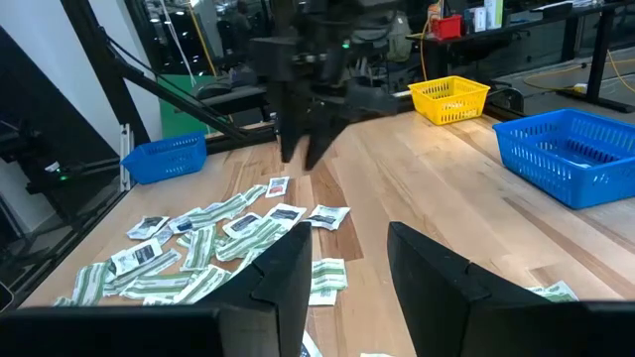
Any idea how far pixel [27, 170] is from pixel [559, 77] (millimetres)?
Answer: About 4182 millimetres.
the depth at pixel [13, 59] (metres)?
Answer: About 2.282 metres.
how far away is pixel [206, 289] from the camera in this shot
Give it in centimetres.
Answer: About 32.9 centimetres.
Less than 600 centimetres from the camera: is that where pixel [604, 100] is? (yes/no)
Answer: Yes.
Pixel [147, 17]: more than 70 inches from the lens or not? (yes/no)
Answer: Yes.
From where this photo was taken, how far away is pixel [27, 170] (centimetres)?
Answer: About 69.8 centimetres.
